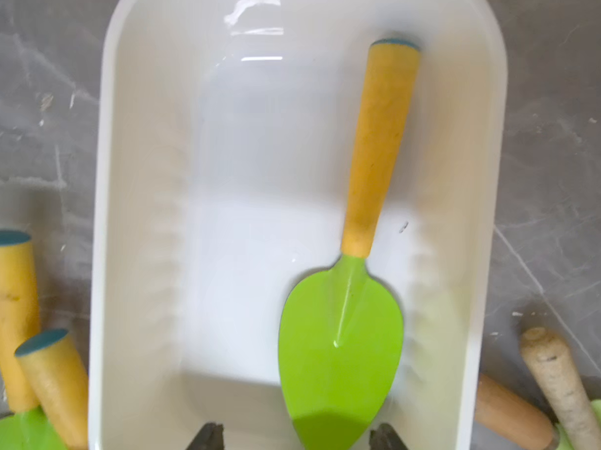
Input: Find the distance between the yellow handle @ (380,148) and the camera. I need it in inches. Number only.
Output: 7
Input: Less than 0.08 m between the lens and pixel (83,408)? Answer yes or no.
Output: No.
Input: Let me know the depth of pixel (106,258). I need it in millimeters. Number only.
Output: 151
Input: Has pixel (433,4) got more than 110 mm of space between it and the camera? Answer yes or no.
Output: Yes.
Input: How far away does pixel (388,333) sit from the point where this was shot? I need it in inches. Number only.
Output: 8
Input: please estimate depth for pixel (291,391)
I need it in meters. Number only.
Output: 0.19
